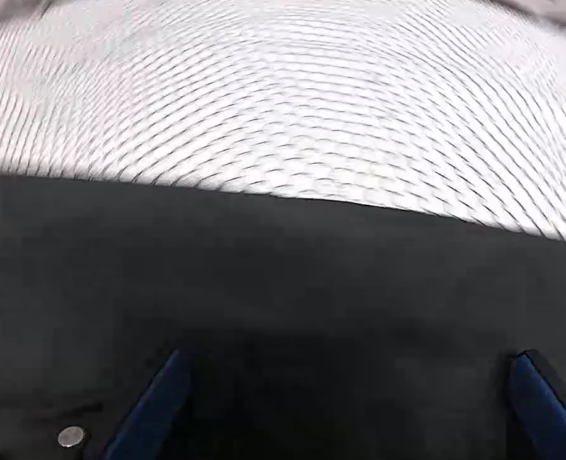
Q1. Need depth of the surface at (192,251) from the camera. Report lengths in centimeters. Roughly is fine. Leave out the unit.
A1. 15

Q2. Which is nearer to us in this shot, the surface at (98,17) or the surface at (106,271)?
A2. surface at (106,271)

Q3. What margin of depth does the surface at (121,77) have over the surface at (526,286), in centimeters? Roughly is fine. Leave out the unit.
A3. 9

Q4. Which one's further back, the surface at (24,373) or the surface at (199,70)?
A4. surface at (199,70)

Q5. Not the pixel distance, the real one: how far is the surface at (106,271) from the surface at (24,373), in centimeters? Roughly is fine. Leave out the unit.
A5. 6

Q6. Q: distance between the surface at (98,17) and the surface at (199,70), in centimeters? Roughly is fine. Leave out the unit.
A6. 17

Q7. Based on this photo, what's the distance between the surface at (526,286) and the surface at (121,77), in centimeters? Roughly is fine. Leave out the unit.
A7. 26

